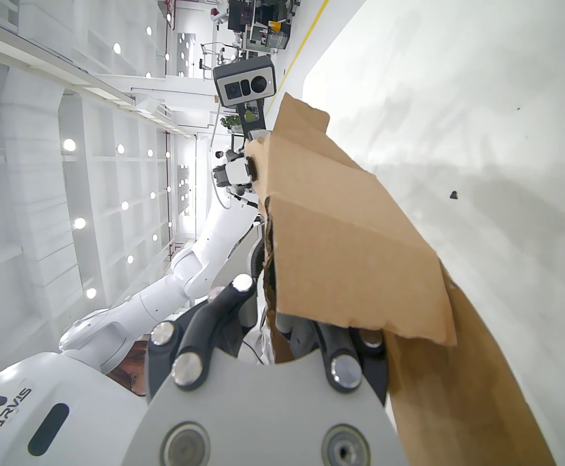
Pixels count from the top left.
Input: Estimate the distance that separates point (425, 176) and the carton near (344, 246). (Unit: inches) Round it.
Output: Around 8 inches
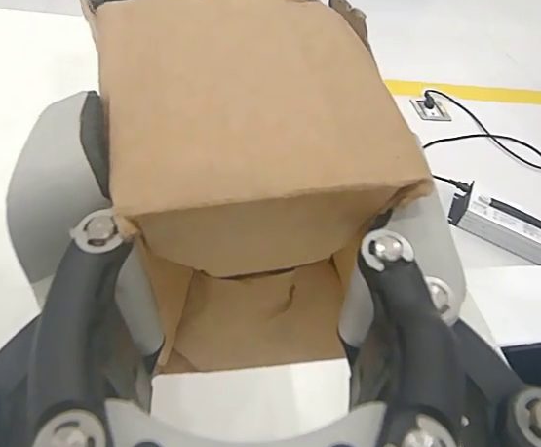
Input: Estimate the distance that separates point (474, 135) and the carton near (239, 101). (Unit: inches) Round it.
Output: Around 66 inches
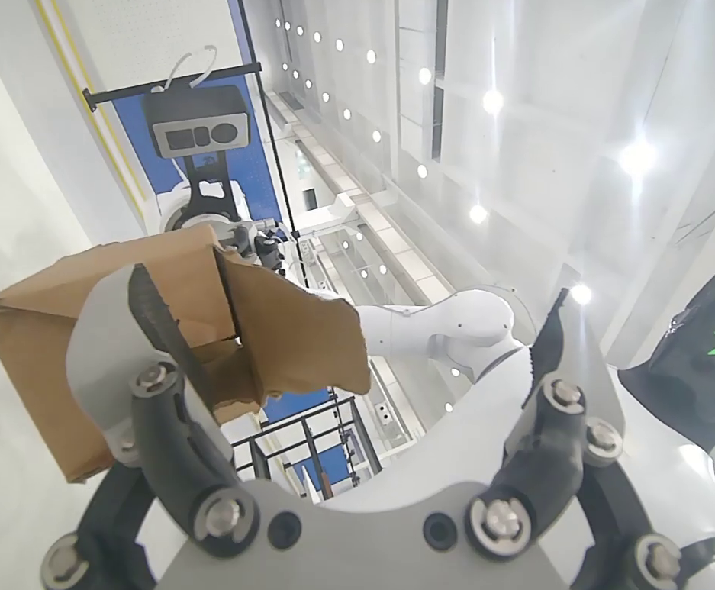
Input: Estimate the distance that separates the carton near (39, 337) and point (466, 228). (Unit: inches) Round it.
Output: Around 232 inches
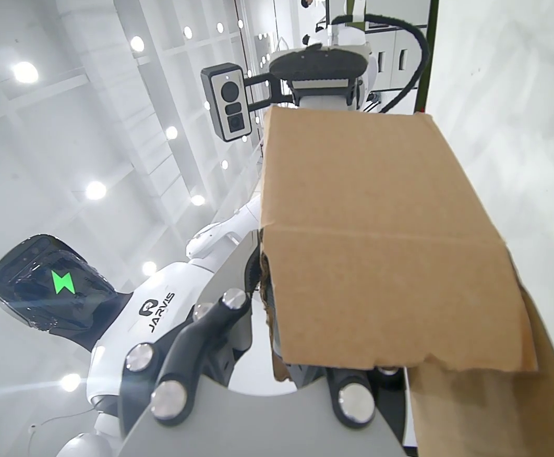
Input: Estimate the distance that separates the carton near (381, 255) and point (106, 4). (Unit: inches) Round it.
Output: Around 212 inches
